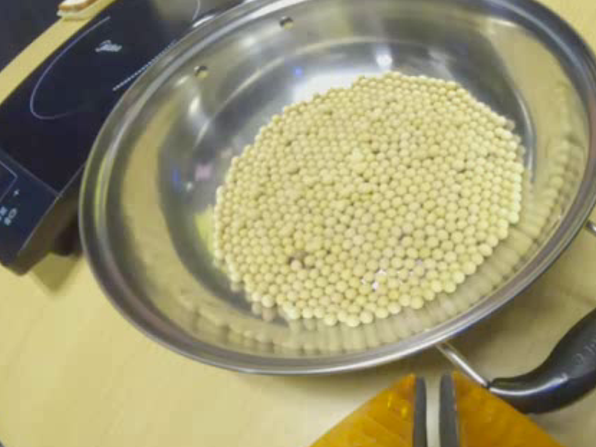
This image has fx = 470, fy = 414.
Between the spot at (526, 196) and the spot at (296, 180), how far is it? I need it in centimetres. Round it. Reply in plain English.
roughly 13 cm
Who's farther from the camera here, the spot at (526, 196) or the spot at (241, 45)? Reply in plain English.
The more distant is the spot at (241, 45).
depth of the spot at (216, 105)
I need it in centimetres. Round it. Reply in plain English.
Somewhere near 29 cm.
